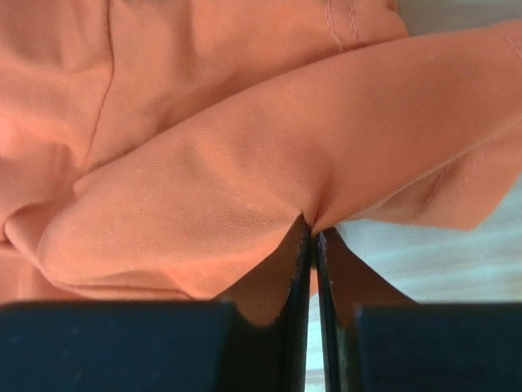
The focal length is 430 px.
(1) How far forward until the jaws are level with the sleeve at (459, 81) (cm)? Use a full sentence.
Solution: The axial distance from the jaws to the sleeve at (459, 81) is 0.5 centimetres.
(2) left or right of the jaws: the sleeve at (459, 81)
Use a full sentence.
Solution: From the hand's current position, the sleeve at (459, 81) is to the right.
